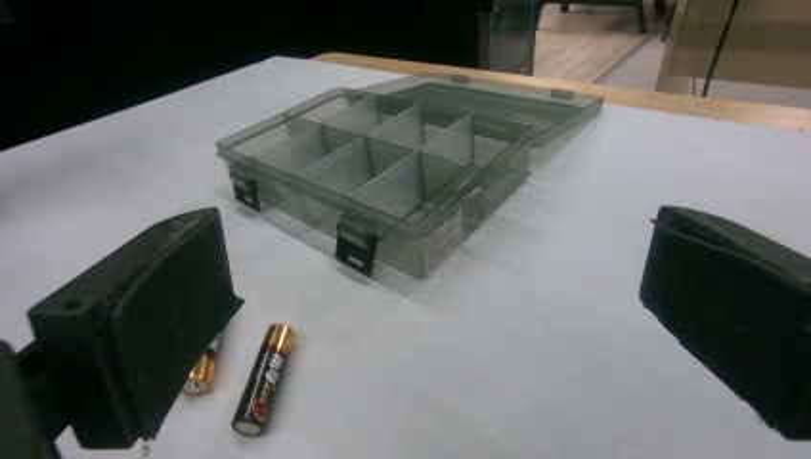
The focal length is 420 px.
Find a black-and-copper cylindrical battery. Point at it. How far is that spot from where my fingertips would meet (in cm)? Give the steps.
Where the fingertips would meet: pixel (437, 253), depth ~ 11.2 cm
Black-and-copper cylindrical battery: pixel (255, 408), depth ~ 16.9 cm
Forward = object depth - fingertip depth = 16.9 - 11.2 = 5.7 cm
Right of the fingertips ~ -7.0 cm
Down from the fingertips ~ 6.7 cm
Straight-line distance = sqrt(forward**2 + right**2 + down**2) = sqrt(5.7**2 + (-7.0)**2 + 6.7**2) = 11.2 cm
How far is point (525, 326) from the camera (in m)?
0.20
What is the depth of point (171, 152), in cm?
41.4
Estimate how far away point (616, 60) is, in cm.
240.2
